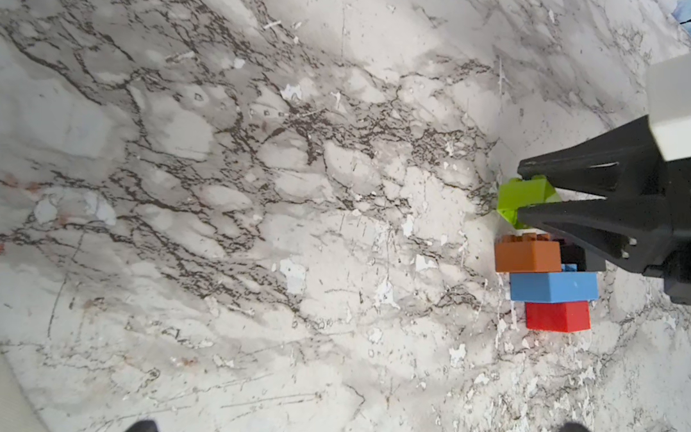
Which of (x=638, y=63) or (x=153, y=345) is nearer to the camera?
(x=153, y=345)

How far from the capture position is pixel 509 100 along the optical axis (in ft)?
1.107

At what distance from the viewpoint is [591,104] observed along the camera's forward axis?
1.354 feet

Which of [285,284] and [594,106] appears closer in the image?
[285,284]

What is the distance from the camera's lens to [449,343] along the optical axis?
274mm

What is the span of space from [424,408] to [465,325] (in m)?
0.057

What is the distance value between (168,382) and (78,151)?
3.75 inches

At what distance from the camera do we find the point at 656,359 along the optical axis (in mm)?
428

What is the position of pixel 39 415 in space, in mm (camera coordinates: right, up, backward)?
(-110, -66, -160)

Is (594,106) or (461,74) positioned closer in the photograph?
(461,74)

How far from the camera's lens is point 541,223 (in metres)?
0.255

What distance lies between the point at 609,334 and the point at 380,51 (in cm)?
31.1

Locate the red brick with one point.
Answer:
(557, 316)

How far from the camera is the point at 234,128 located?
0.210 m

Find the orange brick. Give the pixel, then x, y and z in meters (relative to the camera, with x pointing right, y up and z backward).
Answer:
(526,254), at (0.121, -0.023, -0.287)

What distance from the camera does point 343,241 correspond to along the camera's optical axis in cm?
23.9

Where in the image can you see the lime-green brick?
[526, 196]

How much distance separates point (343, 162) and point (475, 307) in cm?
13.1

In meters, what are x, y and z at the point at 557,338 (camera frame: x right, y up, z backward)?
(0.166, -0.089, -0.339)

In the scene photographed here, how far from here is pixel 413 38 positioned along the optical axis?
28.5 centimetres
